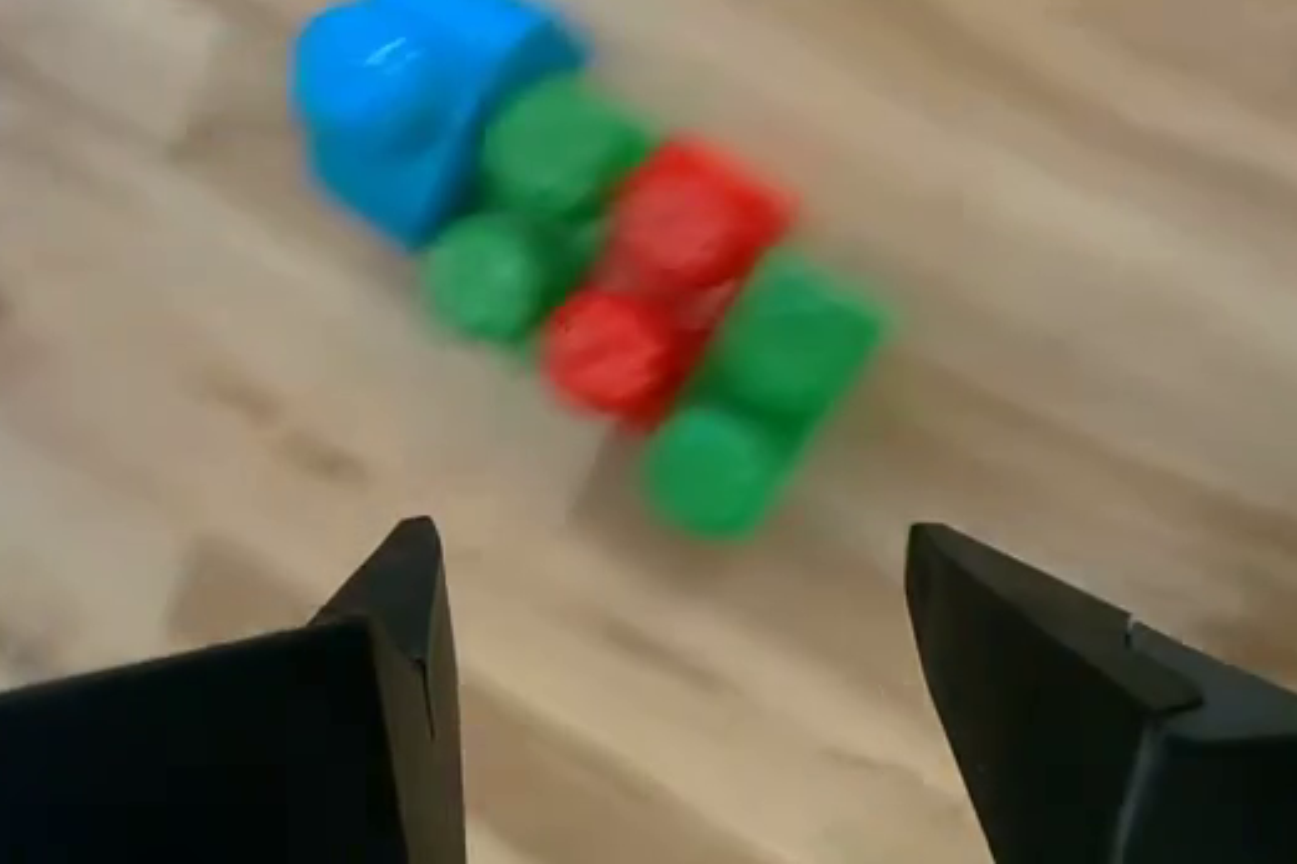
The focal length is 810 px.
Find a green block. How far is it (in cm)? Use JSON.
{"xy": [566, 143], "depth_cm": 16.6}
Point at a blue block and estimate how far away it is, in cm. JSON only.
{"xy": [421, 53], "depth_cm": 16.0}
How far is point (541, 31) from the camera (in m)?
0.175
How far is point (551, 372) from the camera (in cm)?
17.1
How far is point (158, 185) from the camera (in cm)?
22.4
